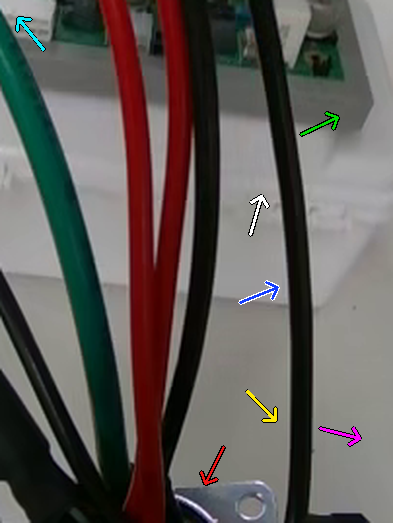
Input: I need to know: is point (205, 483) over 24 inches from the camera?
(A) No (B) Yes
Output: A
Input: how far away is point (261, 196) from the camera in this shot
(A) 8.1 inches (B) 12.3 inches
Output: B
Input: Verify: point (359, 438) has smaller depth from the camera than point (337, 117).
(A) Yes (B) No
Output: B
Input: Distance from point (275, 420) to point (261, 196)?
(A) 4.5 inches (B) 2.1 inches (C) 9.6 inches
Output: A
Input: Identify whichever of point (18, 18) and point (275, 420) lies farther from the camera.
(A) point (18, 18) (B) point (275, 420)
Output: B
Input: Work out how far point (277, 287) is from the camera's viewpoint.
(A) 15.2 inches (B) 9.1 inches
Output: A
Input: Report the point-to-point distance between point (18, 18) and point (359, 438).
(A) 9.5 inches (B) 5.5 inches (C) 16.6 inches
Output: A
